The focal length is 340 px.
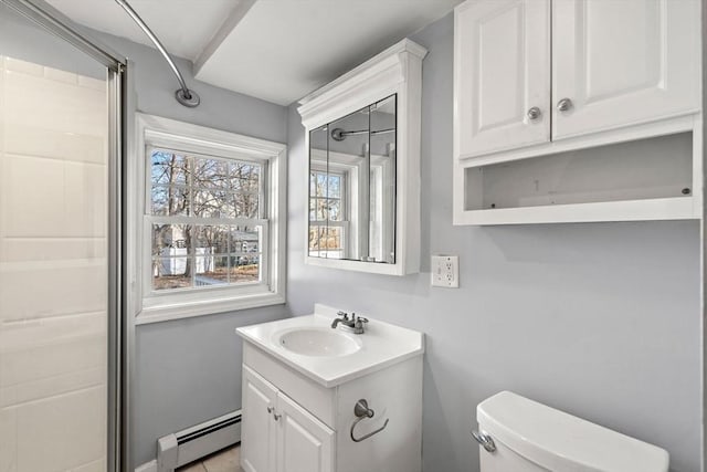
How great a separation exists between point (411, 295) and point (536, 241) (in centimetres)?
59

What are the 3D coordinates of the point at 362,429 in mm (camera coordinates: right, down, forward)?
(36, 734, 1275)

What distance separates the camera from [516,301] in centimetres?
120

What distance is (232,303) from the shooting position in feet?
7.04

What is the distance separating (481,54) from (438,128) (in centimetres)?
37

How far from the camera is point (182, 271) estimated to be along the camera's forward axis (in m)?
2.12

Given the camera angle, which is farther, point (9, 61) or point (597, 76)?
point (9, 61)

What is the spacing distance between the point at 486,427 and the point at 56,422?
1545 mm

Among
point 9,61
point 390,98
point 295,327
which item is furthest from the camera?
point 295,327

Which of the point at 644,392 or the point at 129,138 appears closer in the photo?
the point at 644,392

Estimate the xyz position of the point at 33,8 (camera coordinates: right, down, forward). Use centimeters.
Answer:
(-87, -62, 92)

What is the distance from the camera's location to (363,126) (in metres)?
1.63

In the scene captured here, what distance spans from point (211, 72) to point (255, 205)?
2.86 ft

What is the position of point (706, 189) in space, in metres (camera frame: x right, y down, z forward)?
(0.31, -0.04, 0.30)

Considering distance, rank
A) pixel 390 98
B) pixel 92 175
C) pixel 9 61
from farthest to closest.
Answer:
1. pixel 390 98
2. pixel 92 175
3. pixel 9 61

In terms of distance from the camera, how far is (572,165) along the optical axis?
105 centimetres

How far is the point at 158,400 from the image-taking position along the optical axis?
188 cm

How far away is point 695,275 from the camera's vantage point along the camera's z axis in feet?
2.80

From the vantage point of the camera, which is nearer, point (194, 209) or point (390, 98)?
point (390, 98)

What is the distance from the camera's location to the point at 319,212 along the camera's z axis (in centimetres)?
191

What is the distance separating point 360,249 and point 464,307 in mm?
559

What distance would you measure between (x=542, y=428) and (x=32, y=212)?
1730mm

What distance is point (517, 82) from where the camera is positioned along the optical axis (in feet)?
3.31
